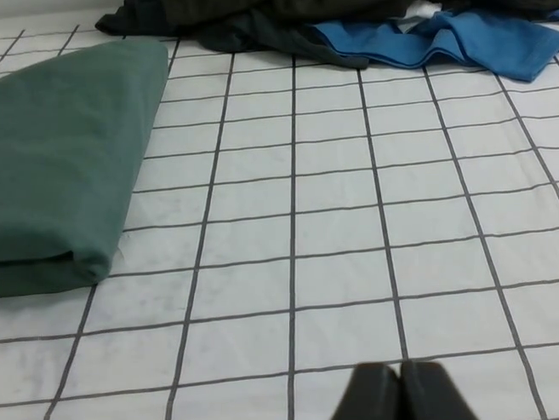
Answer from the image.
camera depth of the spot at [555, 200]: 0.405 m.
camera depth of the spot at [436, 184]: 0.436 m.
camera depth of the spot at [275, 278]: 0.384 m.
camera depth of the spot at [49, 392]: 0.339 m.
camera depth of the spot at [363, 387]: 0.104 m.
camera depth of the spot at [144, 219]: 0.443 m.
